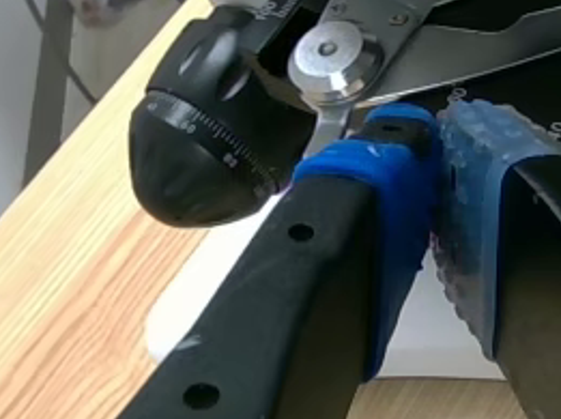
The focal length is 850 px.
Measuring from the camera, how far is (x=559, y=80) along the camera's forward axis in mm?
139

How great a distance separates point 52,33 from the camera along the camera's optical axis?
1.553m

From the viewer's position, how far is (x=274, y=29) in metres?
0.172

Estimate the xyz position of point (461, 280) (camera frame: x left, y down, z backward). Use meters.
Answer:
(-0.027, 0.010, -0.123)

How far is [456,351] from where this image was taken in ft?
0.907

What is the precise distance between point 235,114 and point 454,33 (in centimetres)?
8.8

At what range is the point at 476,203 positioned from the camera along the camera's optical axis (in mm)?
113

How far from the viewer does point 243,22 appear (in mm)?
220

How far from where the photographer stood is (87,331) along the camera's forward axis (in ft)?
1.307

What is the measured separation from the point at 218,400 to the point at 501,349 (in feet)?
0.182

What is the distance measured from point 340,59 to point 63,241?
0.310 meters

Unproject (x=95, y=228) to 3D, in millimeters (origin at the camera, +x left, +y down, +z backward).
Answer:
(90, 9, -429)

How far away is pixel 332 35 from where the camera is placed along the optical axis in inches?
6.05

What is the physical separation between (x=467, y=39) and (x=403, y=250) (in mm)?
52

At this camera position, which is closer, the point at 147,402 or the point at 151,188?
the point at 147,402

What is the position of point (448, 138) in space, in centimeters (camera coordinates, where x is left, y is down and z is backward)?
(-2.5, -1.0, -12.2)

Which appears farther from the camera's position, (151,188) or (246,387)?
(151,188)

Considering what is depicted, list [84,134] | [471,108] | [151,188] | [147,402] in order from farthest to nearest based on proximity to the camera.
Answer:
[84,134]
[151,188]
[471,108]
[147,402]

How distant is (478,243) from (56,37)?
1.545 m

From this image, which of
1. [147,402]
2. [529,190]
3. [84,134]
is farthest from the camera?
[84,134]

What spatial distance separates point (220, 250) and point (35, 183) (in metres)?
0.178

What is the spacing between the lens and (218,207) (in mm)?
239

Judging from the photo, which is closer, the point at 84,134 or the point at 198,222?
the point at 198,222
